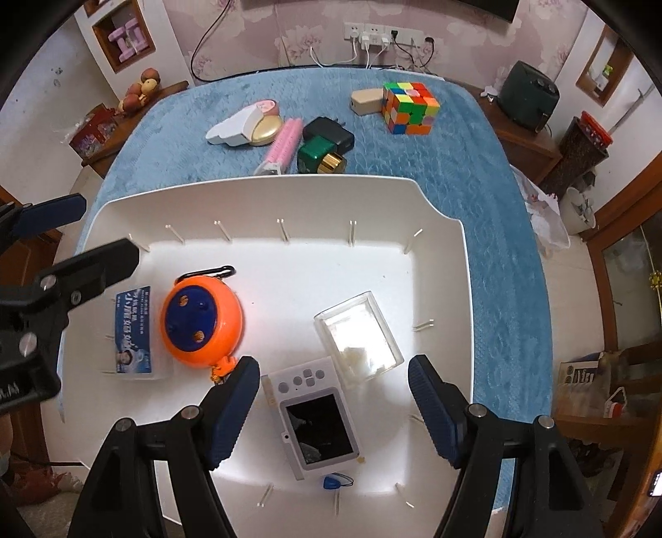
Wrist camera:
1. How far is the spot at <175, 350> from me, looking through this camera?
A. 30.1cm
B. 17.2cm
B
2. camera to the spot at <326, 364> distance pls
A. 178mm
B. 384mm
A
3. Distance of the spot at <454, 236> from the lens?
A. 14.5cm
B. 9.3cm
A
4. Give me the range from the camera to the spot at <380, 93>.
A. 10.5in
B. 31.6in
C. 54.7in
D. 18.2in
A
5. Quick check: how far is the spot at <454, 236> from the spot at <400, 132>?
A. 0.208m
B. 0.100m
A
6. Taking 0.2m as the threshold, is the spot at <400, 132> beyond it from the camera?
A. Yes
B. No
A
